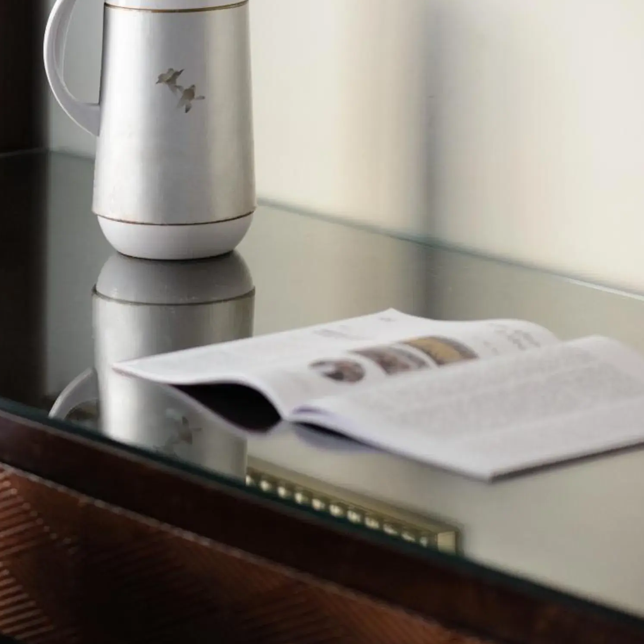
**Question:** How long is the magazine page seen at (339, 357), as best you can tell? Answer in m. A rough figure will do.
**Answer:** 0.3

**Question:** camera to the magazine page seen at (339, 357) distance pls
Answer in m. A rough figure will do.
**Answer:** 1.8

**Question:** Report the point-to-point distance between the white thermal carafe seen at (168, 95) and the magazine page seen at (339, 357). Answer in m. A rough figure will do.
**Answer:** 0.3

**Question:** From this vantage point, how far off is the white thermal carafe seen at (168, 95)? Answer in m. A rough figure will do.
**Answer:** 2.0

